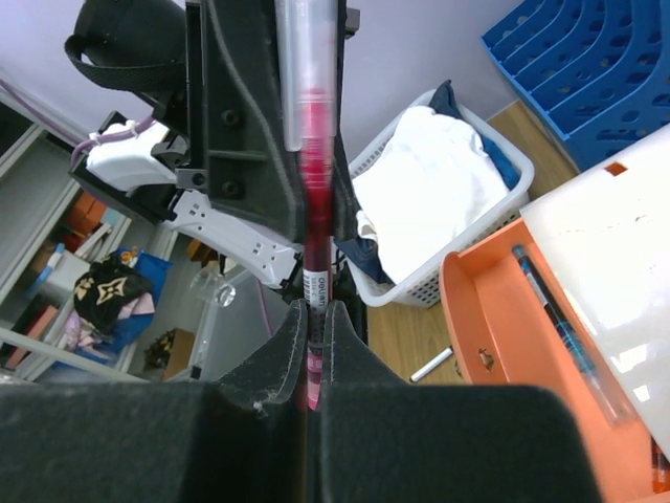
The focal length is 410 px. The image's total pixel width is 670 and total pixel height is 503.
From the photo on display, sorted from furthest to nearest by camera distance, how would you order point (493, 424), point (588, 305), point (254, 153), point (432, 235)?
1. point (432, 235)
2. point (588, 305)
3. point (254, 153)
4. point (493, 424)

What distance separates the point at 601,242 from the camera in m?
0.206

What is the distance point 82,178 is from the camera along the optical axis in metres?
0.462

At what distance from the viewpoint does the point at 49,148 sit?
8.005 feet

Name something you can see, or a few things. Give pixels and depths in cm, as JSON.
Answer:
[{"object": "blue pen", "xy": [566, 332], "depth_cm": 26.1}, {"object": "red pen", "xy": [315, 157], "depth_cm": 12.7}]

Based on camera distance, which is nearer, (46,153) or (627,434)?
(627,434)

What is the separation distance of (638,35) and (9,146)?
9.155 feet

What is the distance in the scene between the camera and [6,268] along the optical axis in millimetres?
1997

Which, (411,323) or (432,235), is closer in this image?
(432,235)

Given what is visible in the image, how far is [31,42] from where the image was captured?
697mm

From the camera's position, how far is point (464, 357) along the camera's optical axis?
0.754 ft

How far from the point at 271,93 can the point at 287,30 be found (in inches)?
1.04

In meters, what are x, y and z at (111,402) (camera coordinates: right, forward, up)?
(-0.018, 0.033, -0.012)

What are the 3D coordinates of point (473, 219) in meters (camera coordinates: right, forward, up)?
(0.166, 0.502, 0.042)

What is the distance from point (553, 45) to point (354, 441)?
645 millimetres

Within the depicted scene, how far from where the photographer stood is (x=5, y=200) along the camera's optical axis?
2.139m

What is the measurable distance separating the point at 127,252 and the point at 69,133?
57.59 inches

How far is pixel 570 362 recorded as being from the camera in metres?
0.256
